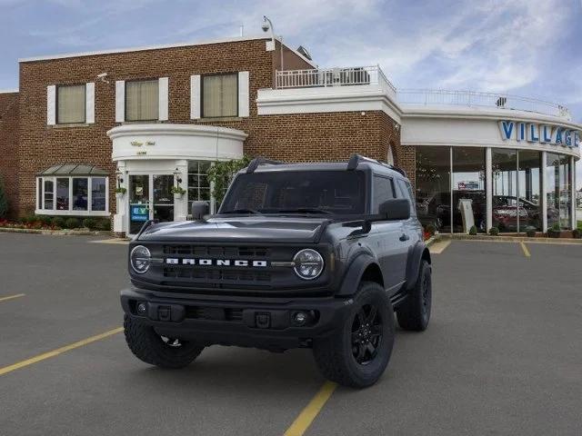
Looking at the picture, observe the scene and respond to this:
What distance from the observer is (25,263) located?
45.2ft

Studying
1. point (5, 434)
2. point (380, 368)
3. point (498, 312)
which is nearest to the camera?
point (5, 434)

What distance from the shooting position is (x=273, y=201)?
5.90 metres

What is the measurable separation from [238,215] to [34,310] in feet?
13.9

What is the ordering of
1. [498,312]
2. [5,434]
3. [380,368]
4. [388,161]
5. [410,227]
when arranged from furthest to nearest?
1. [388,161]
2. [498,312]
3. [410,227]
4. [380,368]
5. [5,434]

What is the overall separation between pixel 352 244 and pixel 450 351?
211cm

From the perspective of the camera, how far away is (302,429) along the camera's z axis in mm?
3941

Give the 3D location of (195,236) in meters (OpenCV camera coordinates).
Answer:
(-0.73, 0.14, 4.57)

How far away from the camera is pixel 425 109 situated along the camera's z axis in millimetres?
23719

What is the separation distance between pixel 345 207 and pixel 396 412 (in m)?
2.03

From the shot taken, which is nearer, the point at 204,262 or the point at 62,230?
the point at 204,262

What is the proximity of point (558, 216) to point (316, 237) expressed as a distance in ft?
84.1

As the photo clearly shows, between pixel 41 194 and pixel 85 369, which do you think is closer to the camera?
pixel 85 369

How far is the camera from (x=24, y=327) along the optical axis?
7184mm

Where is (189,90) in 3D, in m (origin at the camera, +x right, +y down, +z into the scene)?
(-4.00, -5.04, 23.70)

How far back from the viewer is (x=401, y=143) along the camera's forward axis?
24.0m

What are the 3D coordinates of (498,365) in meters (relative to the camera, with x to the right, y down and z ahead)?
(1.91, 1.36, 5.52)

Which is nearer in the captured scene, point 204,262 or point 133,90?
point 204,262

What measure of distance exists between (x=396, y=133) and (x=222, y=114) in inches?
265

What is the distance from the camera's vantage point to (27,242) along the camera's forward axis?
19.4 m

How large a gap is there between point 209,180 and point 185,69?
6.27 metres

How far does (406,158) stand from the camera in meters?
24.2

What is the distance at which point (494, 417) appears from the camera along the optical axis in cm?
417
